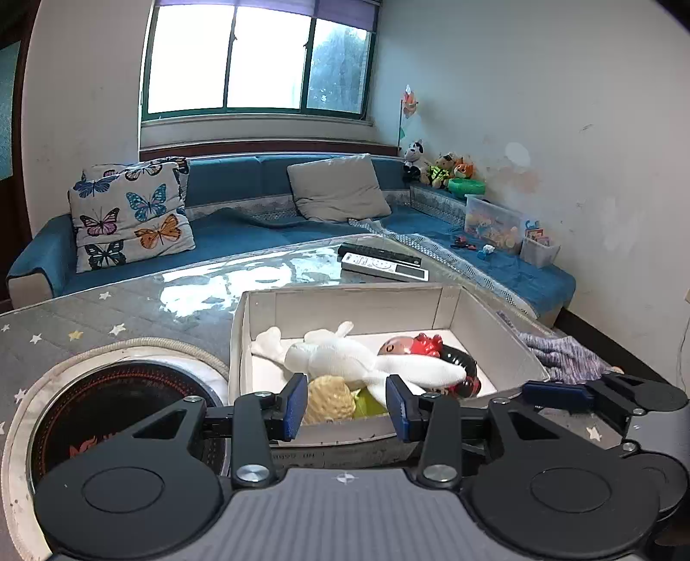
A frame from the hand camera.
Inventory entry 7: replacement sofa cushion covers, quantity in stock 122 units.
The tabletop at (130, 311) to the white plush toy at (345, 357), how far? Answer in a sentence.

The direct distance between the tabletop at (130, 311) and the white plush toy at (345, 357) works out to 13.7 in.

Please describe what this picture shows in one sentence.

The picture shows a robotic gripper in front of an open box of toys on a table, with a blue sofa and a window in the background of a living room.

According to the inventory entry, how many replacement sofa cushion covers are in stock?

122 units

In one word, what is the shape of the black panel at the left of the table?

Round

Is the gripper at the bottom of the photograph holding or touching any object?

The gripper does not appear to be holding anything.

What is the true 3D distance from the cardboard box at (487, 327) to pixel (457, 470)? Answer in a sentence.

In the real scene, the cardboard box at (487, 327) and pixel (457, 470) are separated by 13.0 in, point to point.

